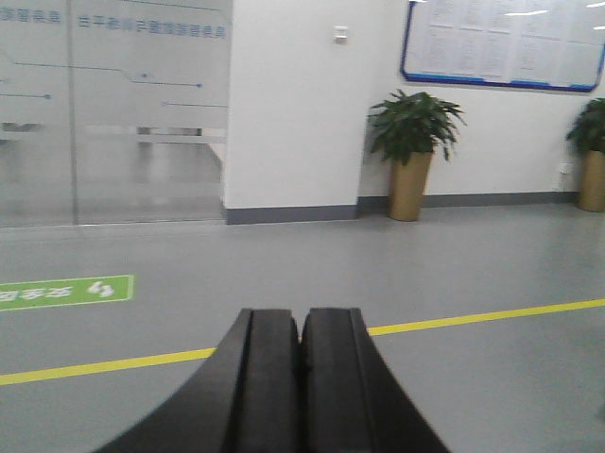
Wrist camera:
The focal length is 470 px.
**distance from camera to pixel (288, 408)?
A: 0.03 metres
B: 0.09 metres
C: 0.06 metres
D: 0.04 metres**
B

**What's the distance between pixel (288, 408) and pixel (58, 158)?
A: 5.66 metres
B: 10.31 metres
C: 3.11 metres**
C

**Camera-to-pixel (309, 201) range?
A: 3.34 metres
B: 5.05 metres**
A

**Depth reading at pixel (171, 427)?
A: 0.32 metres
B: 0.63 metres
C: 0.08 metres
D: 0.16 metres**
C

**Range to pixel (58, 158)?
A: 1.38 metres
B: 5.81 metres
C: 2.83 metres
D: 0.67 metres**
C

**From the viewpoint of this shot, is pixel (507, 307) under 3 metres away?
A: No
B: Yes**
B

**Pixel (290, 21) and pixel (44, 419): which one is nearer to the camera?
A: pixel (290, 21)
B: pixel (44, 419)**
B

